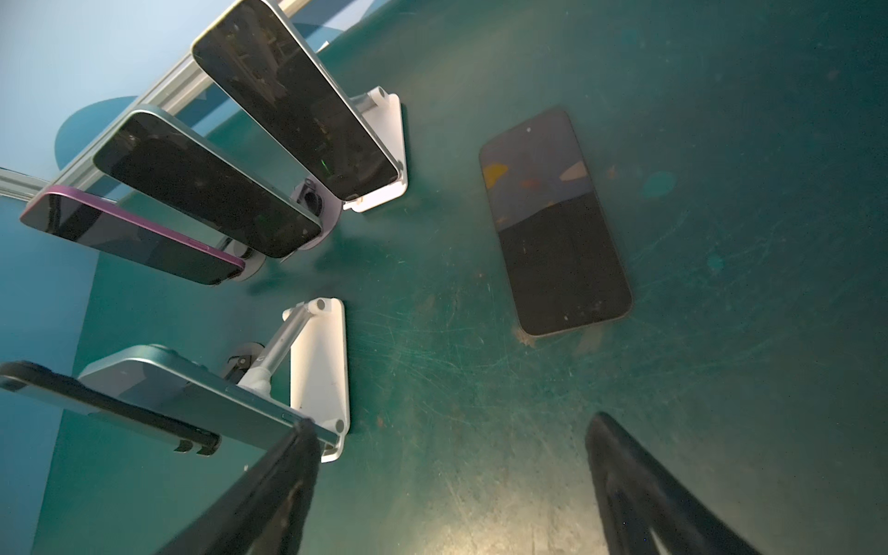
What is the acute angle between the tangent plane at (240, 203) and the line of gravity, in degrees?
12
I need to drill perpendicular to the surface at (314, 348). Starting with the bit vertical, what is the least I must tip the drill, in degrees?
2
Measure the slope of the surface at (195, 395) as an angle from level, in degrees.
63
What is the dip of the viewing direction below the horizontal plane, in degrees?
61
